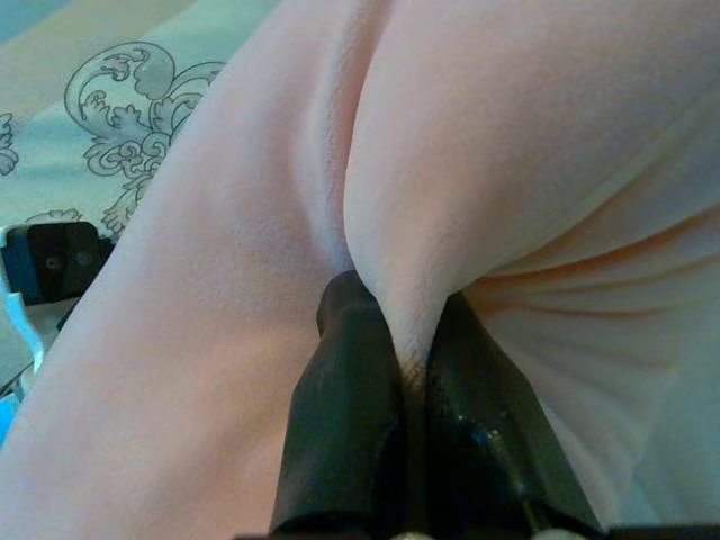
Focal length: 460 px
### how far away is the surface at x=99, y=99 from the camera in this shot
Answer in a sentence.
It's roughly 42.1 cm from the lens.

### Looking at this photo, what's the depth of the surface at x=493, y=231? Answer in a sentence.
The surface at x=493, y=231 sits about 6.5 cm away.

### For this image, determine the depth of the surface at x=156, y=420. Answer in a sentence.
Its depth is about 9.8 cm.

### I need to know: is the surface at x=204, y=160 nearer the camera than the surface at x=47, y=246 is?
Yes.

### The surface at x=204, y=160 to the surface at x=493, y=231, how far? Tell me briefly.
About 7.3 cm, straight-line.

